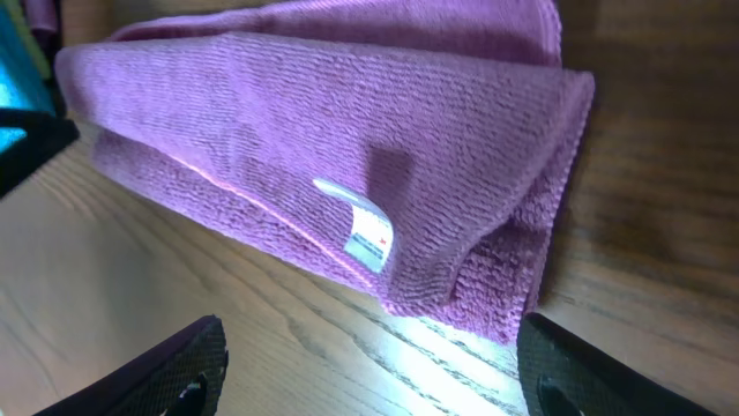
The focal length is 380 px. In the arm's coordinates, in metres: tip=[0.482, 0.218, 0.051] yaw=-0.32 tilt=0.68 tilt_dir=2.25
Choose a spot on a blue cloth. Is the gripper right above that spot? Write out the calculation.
Blue cloth: pixel (24, 94)
Spot straight below the gripper: (408, 316)
Offset right in the image ≈ -0.394 m
Offset up in the image ≈ 0.116 m
Image right, in the arm's axes = (cos(yaw), sin(yaw)) = (cos(-0.32), sin(-0.32)) = (0.949, -0.315)
Image up, in the arm's axes = (-sin(yaw), cos(yaw)) = (0.315, 0.949)
Move = offset right · image right + offset up · image up = -0.394 · (0.949, -0.315) + 0.116 · (0.315, 0.949) = (-0.337, 0.234) m
Target = tip + move = (0.482, 0.218) + (-0.337, 0.234) = (0.145, 0.452) m
Length of the move = √((-0.337)² + 0.234²) = 0.410 m
Lined up (within 0.02 m)? 0.410 ≥ 0.02, so no
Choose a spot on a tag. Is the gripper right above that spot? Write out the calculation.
Tag: pixel (367, 246)
Spot straight below the gripper: (408, 316)
Offset right in the image ≈ -0.020 m
Offset up in the image ≈ 0.018 m
Image right, in the arm's axes = (cos(yaw), sin(yaw)) = (cos(-0.32), sin(-0.32)) = (0.949, -0.315)
Image up, in the arm's axes = (-sin(yaw), cos(yaw)) = (0.315, 0.949)
Move = offset right · image right + offset up · image up = -0.020 · (0.949, -0.315) + 0.018 · (0.315, 0.949) = (-0.013, 0.023) m
Target = tip + move = (0.482, 0.218) + (-0.013, 0.023) = (0.469, 0.241) m
Length of the move = √((-0.013)² + 0.023²) = 0.026 m
Lined up (within 0.02 m)? 0.026 ≥ 0.02, so no
